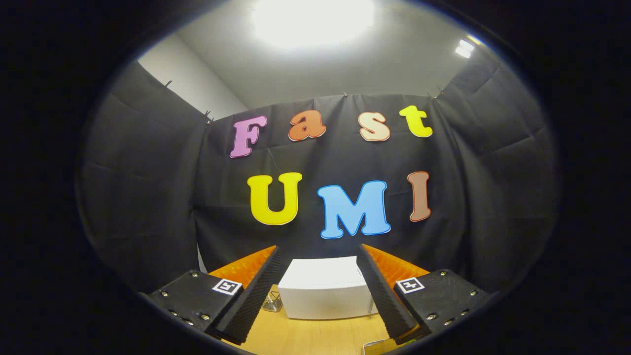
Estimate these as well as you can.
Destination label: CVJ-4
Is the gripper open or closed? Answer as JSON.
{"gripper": "open"}

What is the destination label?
It is CVJ-4.

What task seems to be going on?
The gripper seems to be facing or approaching a white box on a table.

Estimate the true distance between the surface at (365, 114) and the spot at (323, 288).
102.0 cm

Guess how far the surface at (402, 188) is from the lens.
74.5 cm

So how far away from us is the spot at (323, 288) in this picture?
39.5 cm

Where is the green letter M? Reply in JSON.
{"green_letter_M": null, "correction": "The letter M is blue, and it is on the black curtain between the U and the I."}

What's the camera depth reading for the surface at (365, 114)?
88.1 cm

